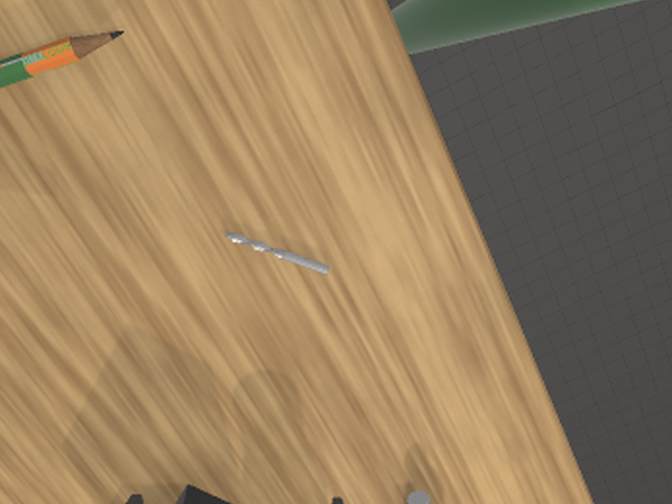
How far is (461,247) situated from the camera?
0.297 metres

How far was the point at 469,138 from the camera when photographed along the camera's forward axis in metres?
1.176

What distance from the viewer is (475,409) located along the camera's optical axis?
1.073 ft

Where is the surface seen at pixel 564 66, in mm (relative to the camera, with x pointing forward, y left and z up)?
(1154, -453, 366)

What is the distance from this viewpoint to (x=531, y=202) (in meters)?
1.229

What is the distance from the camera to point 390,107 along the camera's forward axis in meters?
0.272

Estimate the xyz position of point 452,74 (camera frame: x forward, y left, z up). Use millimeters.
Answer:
(1136, -229, 351)

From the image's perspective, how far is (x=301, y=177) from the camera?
0.278 meters

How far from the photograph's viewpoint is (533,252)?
1.264m

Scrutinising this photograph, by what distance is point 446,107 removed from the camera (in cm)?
115.4

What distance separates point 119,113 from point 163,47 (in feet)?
0.123

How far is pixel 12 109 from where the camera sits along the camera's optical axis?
25.5cm

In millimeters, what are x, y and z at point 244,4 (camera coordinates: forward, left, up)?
(253, 42, 112)
